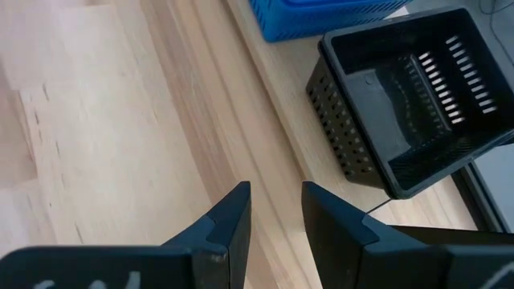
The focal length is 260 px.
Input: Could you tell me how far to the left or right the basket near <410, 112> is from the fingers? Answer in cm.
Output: 13.5 centimeters to the right
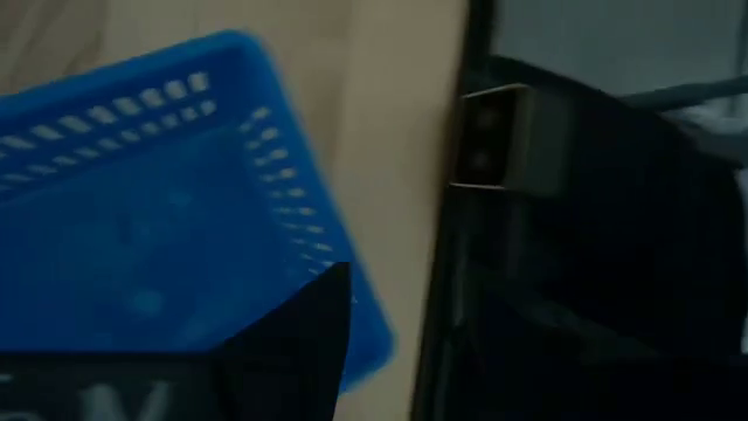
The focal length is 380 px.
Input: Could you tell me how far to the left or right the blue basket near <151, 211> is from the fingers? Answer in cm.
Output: 10.8 centimeters to the left
